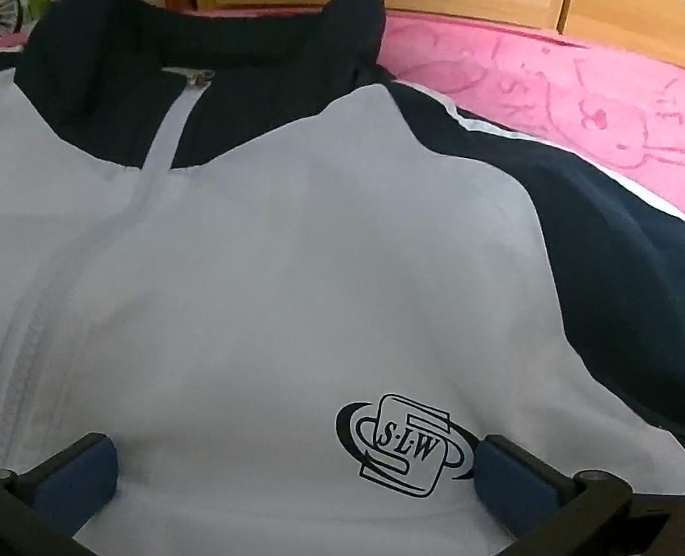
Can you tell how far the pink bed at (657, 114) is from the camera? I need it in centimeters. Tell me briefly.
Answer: Close to 28.2 centimeters.
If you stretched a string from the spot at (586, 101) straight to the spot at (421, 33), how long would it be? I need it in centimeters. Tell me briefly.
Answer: They're about 10.2 centimeters apart.
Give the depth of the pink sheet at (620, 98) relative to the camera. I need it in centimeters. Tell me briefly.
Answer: That's 28.6 centimeters.
